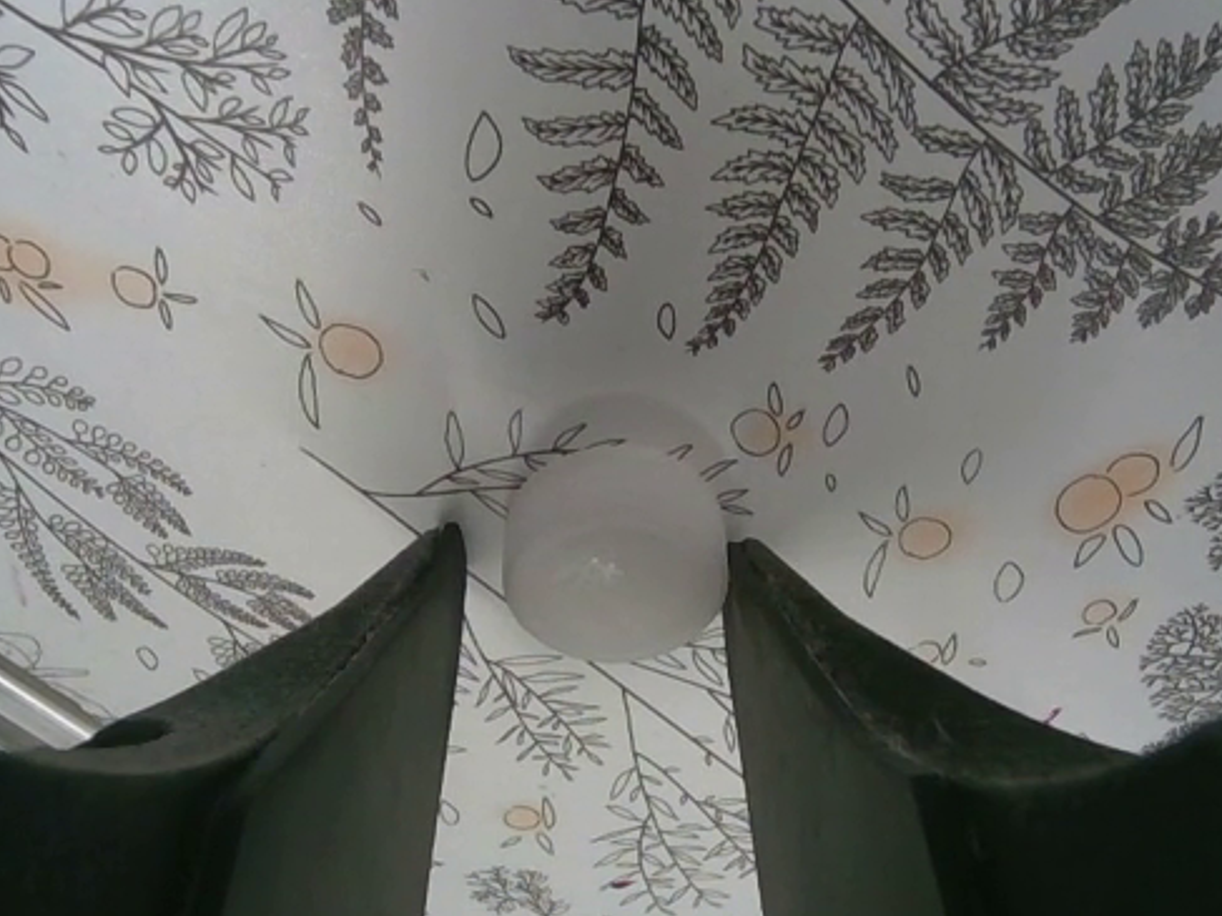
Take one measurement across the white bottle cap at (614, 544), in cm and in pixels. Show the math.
True size ≈ 3.1 cm
Edge pixels: (614, 447), (614, 661)
Apparent size = 661 − 447 = 214 px
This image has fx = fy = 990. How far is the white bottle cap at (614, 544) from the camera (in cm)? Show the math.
Depth = focal length × true size / apparent size = 990 × 3.1 / 214 = 14.3 cm
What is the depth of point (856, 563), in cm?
15.3
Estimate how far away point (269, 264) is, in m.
0.123
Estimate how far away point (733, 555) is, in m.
0.137
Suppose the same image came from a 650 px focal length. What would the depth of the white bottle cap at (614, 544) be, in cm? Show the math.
Depth = focal length × true size / apparent size = 650 × 3.1 / 214 = 9.4 cm
